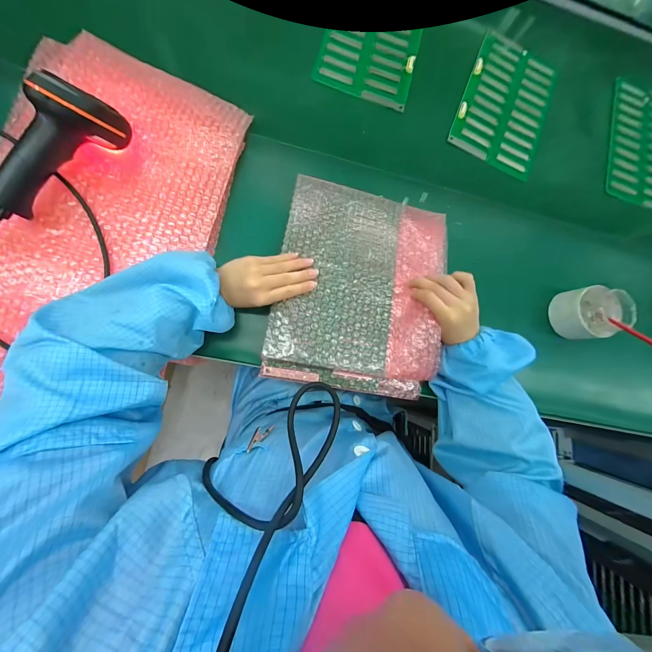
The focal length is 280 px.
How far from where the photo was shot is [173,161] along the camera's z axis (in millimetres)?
381

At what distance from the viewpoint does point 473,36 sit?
22.04 inches

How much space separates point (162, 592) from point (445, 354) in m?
0.373

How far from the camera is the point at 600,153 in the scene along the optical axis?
22.95 inches

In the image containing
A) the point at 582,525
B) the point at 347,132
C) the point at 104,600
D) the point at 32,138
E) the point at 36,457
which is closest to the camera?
the point at 104,600

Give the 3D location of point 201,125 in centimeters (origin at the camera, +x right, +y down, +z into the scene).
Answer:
(-17.9, -28.8, 39.6)

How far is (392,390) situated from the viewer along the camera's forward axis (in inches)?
16.19

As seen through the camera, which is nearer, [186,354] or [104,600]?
[104,600]

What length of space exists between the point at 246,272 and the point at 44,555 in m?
0.275

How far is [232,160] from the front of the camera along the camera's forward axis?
40.1 centimetres

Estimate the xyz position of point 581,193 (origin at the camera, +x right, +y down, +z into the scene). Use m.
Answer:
(0.544, -0.282, 0.588)

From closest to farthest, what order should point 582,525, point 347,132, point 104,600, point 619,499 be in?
point 104,600
point 582,525
point 347,132
point 619,499

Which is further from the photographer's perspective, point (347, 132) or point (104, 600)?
point (347, 132)

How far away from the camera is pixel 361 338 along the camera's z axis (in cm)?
38.4

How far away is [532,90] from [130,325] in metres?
0.822

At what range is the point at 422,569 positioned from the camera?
18.2 cm

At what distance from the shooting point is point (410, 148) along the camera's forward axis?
48.9 centimetres

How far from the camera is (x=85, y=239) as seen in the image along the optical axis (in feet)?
1.156

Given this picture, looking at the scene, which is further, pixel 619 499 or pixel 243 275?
pixel 619 499

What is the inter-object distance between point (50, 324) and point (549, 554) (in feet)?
1.600

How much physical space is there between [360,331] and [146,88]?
0.459 metres

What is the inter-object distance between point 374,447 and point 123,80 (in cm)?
59.2

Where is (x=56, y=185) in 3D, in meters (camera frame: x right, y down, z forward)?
(-0.342, -0.178, 0.350)
